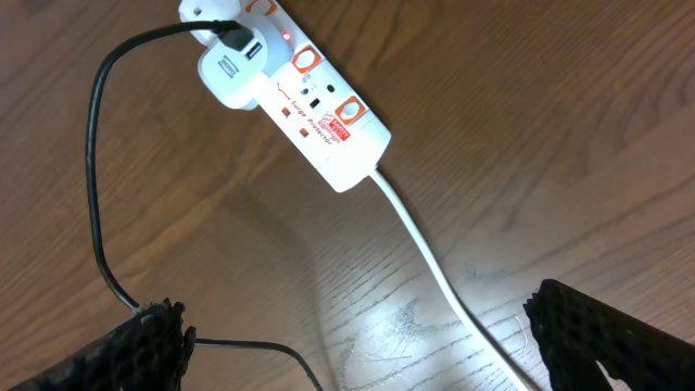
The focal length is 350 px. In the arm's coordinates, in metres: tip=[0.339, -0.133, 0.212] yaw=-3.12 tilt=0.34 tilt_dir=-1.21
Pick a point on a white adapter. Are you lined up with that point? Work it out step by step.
White adapter: pixel (266, 70)
Spot straight below the gripper: (375, 206)
Gap right in the picture ≈ -0.078 m
Gap up in the picture ≈ 0.108 m
Picture right, in the arm's axes = (cos(yaw), sin(yaw)) = (cos(-3.12), sin(-3.12)) = (-1.000, -0.022)
Picture up, in the arm's axes = (-sin(yaw), cos(yaw)) = (0.022, -1.000)
Move = gap right × picture right + gap up × picture up = -0.078 × (-1.000, -0.022) + 0.108 × (0.022, -1.000) = (0.080, -0.106) m
New position = tip + move = (0.339, -0.133) + (0.080, -0.106) = (0.419, -0.239) m
Distance to move = √(0.080² + (-0.106)²) = 0.133 m
Lined up (within 0.02 m)? 0.133 ≥ 0.02, so no
